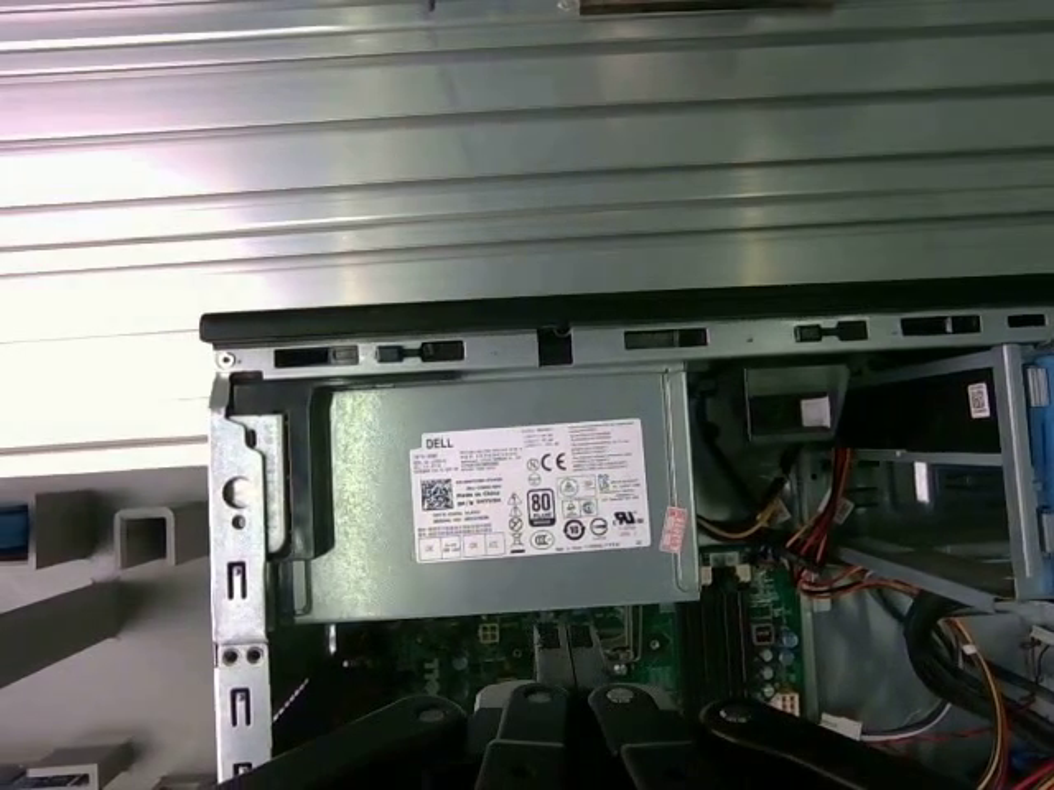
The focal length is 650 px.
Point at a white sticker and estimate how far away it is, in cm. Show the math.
Position in the image: (532, 489)
Opposite edges: (411, 499), (644, 482)
Apparent size = √((644 − 411)² + (499 − 482)²) = 234 px
Physical size ≈ 7.7 cm
Distance = focal length × physical size ÷ apparent size = 650 × 7.7 ÷ 234 = 21.4 cm
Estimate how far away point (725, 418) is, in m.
0.368
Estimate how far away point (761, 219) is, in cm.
38.5
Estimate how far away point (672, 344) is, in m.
0.211
